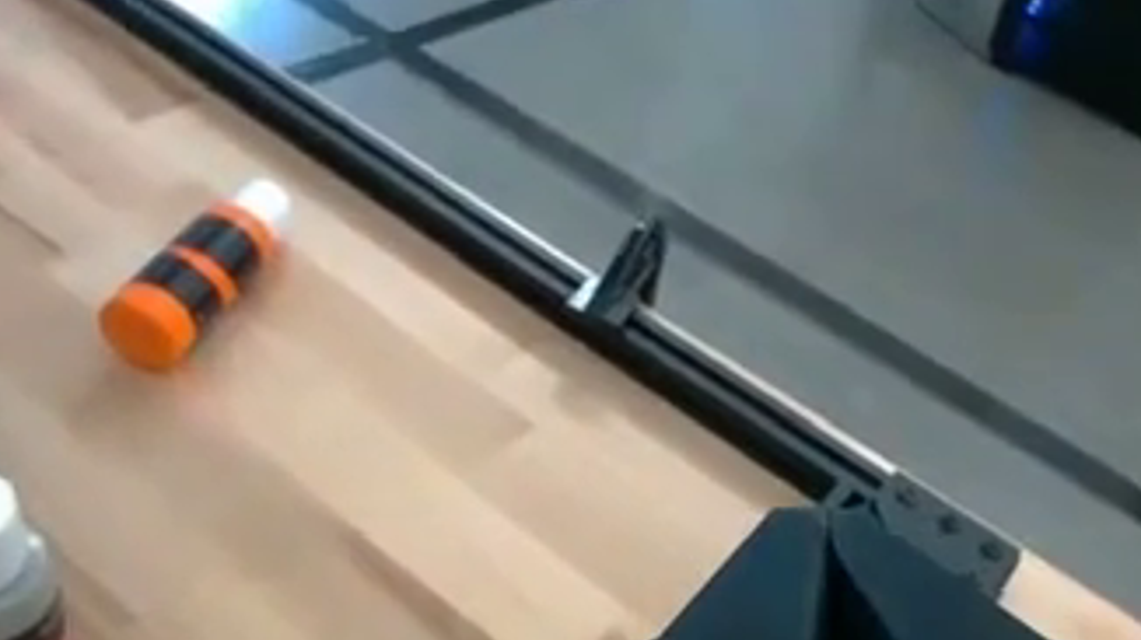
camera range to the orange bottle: 43.6 centimeters.
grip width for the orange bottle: 3.4 centimeters.
